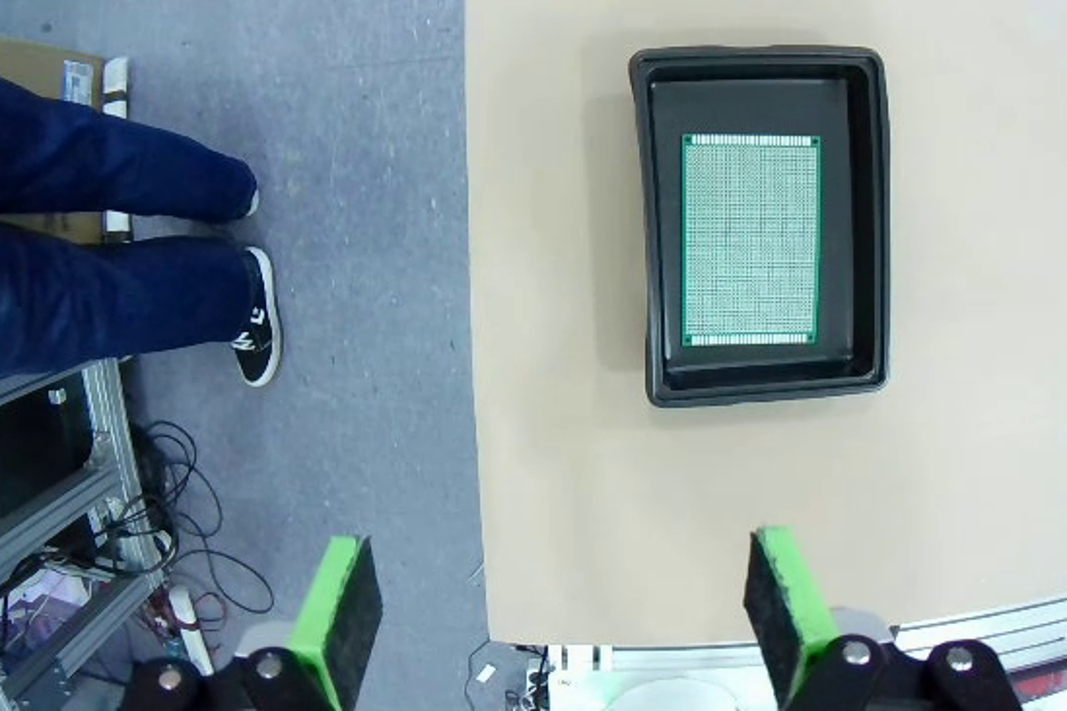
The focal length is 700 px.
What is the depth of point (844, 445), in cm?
41.1
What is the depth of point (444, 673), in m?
1.507
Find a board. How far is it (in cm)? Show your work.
Location: (751, 236)
Opposite edges: (750, 345), (752, 135)
Apparent size = √((752 - 750)² + (345 - 135)²) = 210 px
True size ≈ 12.0 cm
Distance = focal length × true size / apparent size = 700 × 12.0 / 210 = 40.0 cm
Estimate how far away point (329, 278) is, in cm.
130.6
